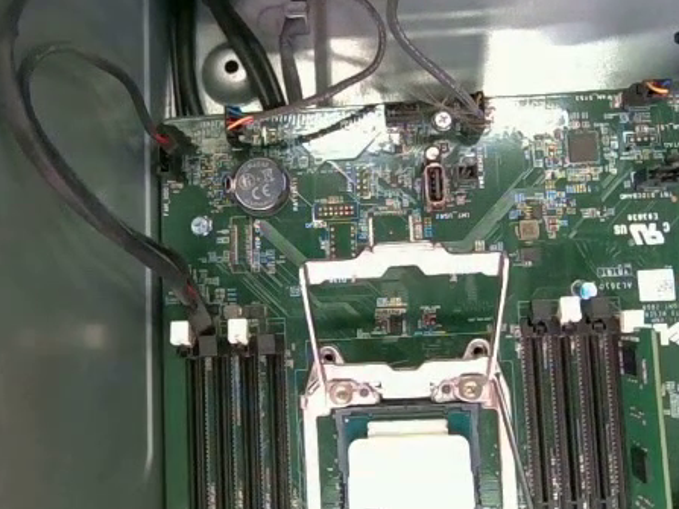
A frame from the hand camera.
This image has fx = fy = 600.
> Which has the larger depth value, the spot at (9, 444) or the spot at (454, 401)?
The spot at (454, 401)
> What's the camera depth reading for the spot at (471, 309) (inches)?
9 in
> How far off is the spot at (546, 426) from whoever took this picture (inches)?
8 in
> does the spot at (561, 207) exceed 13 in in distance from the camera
No
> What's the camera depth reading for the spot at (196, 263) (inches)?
9 in
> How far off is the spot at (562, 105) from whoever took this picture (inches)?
9 in
